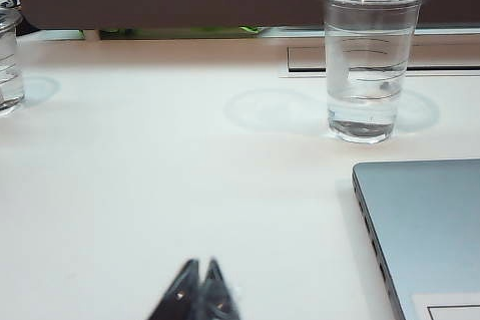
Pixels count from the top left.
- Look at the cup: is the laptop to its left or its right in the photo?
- right
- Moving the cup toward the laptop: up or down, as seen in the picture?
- down
